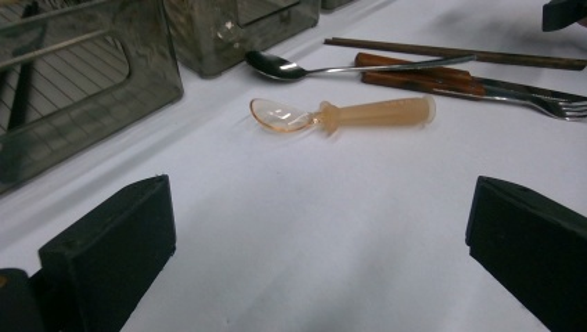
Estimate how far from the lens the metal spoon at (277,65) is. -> 0.235 meters
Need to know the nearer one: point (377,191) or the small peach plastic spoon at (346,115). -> point (377,191)
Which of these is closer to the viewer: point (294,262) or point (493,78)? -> point (294,262)
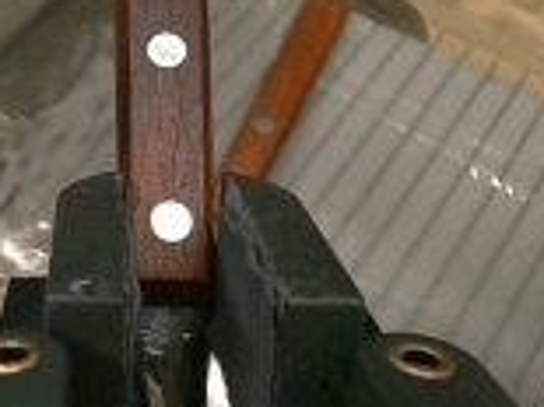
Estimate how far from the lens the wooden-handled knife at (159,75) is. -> 0.098 meters
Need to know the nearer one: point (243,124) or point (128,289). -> point (128,289)
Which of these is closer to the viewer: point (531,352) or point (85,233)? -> point (85,233)
